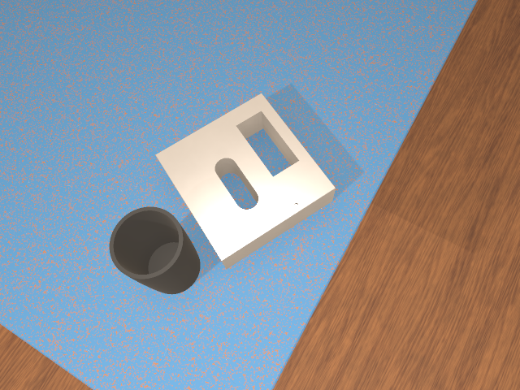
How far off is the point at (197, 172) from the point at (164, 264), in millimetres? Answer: 138
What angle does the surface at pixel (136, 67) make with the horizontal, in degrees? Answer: 0
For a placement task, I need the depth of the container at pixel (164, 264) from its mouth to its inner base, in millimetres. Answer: 124
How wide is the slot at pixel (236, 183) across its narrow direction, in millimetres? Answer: 31
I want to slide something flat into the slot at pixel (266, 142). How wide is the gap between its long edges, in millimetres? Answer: 44
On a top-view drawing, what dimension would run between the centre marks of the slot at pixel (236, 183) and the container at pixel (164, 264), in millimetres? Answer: 141
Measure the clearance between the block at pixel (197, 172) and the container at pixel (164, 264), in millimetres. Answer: 20
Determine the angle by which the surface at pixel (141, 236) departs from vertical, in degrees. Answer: 2
